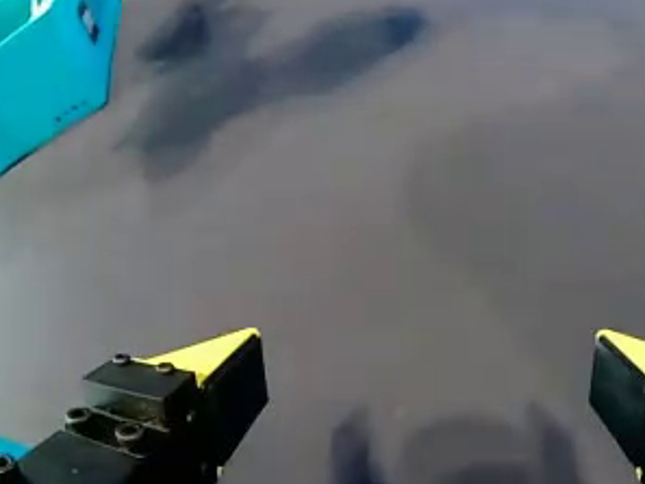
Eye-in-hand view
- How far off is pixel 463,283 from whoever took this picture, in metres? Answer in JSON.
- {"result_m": 0.266}
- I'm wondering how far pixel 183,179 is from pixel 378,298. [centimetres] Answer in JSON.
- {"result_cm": 20.4}
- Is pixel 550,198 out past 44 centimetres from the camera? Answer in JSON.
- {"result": false}
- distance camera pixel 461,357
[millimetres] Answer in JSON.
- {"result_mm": 245}
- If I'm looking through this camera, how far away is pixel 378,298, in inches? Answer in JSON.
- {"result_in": 10.9}
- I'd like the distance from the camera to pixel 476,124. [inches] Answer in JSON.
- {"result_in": 12.8}
